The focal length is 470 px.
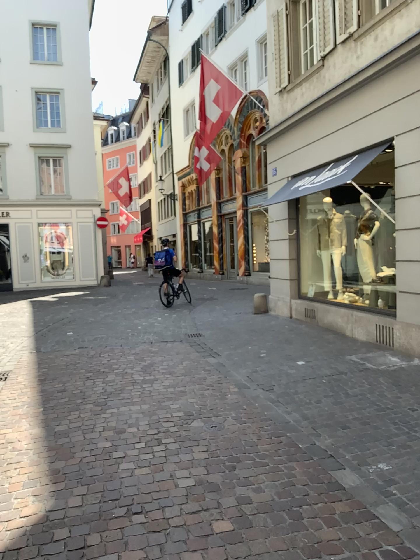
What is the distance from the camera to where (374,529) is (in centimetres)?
257

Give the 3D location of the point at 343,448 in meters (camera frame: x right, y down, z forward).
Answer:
(1.01, 1.29, 3.56)

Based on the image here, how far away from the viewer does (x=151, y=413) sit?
4.36 m

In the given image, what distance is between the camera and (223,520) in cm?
264

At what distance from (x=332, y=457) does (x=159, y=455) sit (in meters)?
1.27

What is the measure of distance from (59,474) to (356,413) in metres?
2.57

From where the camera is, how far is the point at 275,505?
2.80 meters

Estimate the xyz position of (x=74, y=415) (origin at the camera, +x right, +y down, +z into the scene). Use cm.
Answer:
(-128, 128, 438)

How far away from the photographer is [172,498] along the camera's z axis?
2869 mm

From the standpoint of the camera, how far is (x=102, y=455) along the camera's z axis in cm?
350

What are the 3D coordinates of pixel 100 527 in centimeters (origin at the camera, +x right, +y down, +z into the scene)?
(-61, 139, 261)

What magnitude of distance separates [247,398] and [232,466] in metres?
1.49

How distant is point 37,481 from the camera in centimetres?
316

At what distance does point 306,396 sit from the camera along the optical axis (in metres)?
4.74

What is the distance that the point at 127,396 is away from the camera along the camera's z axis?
16.1 ft
